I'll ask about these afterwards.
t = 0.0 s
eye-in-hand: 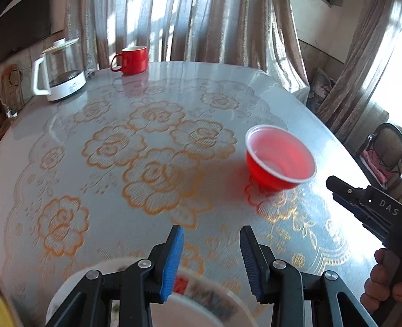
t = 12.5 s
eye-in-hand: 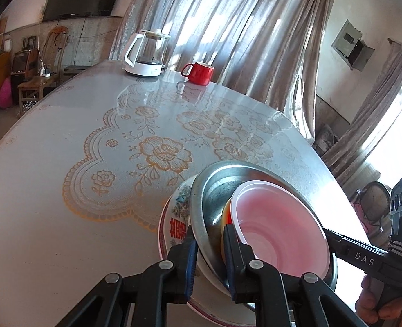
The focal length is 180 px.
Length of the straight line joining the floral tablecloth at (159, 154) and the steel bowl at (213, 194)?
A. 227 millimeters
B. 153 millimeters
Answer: B. 153 millimeters
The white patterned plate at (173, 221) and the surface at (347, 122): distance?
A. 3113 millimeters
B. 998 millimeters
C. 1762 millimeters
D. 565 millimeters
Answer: A. 3113 millimeters
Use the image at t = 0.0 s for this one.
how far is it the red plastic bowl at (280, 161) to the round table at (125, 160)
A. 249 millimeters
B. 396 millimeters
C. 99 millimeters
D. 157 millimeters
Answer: A. 249 millimeters
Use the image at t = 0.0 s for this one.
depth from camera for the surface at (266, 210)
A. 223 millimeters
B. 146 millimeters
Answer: A. 223 millimeters
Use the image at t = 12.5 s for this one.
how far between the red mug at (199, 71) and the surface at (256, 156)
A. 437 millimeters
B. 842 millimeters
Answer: A. 437 millimeters
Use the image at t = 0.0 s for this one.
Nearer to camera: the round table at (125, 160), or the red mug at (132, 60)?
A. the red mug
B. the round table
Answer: B. the round table
